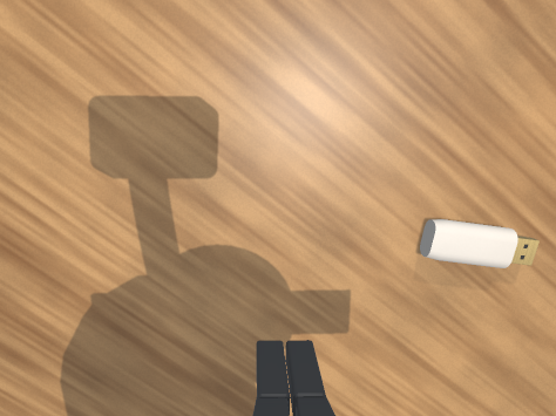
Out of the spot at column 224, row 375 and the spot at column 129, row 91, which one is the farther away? the spot at column 224, row 375
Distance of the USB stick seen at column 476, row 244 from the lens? 16.5 cm
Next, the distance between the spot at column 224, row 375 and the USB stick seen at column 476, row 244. 13.2 cm
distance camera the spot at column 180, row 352 17.7 cm
